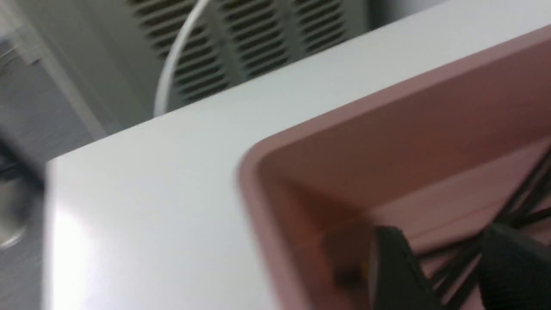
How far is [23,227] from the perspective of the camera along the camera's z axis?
5.352ft

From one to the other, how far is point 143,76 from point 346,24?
0.34 meters

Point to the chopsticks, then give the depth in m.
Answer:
[525,193], 0.337 m

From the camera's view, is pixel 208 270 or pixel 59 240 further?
pixel 59 240

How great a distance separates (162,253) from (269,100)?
0.23 meters

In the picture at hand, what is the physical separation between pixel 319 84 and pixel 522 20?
0.858 ft

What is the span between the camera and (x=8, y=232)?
1575 mm

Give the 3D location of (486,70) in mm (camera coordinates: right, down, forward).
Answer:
(158, -72, 307)

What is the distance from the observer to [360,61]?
513 mm

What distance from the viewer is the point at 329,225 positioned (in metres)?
0.36

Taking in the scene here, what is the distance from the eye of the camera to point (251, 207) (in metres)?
0.28

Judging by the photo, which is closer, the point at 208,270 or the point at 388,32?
the point at 208,270

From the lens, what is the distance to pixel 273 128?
0.47m

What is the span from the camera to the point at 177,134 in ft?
1.69

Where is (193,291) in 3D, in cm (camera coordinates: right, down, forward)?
(-8.2, 11.8, 35.9)

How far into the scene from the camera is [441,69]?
0.31m

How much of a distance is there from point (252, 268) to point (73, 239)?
22.1 cm

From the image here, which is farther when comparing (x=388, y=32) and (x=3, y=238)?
(x=3, y=238)
